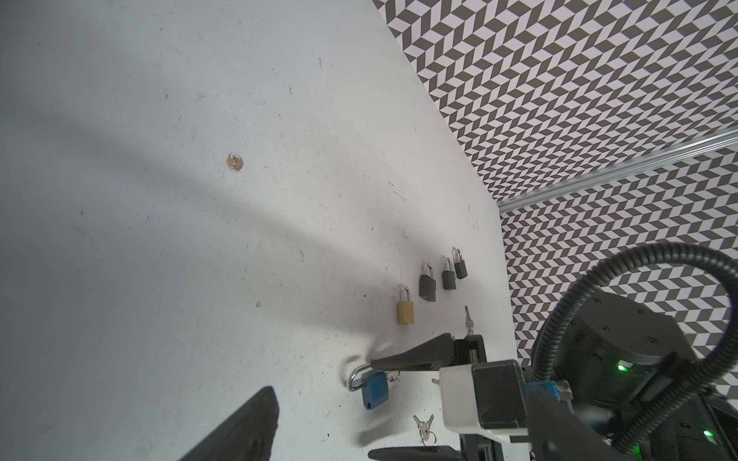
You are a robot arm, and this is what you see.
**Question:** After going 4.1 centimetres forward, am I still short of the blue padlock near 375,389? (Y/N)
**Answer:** Y

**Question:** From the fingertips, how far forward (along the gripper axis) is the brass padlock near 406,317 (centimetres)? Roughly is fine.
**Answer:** I'd say 17 centimetres.

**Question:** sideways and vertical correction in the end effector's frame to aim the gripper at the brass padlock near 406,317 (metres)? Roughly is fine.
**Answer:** Go 0.01 metres right and 0.11 metres down.

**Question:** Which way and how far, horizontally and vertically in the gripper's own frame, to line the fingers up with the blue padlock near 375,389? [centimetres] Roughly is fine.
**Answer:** You'd move 2 centimetres left and 12 centimetres down.

